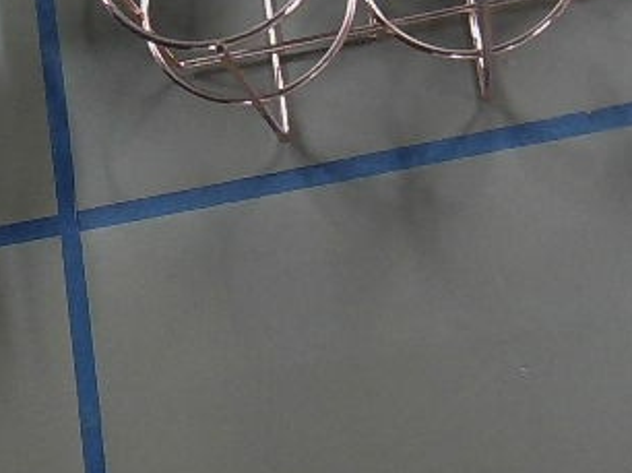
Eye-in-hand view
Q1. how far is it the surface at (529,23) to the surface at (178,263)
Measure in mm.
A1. ~184 millimetres

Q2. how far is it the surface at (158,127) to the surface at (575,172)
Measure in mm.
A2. ~184 millimetres

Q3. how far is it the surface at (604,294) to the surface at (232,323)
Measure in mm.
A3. ~155 millimetres

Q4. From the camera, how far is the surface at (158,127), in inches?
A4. Looks like 17.3 inches.

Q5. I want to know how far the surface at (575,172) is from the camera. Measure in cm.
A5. The surface at (575,172) sits about 40.4 centimetres away.

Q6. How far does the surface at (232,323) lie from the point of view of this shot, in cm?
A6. It's roughly 41.7 centimetres from the lens.

